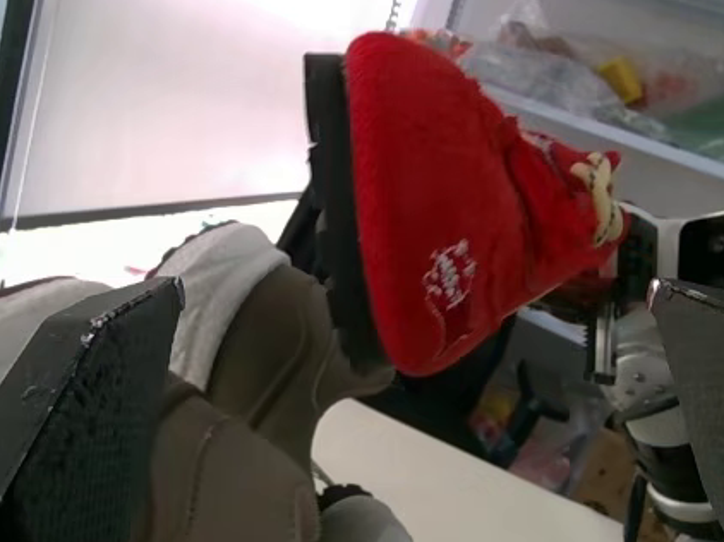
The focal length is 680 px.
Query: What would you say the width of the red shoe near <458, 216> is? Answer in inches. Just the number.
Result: 2.4
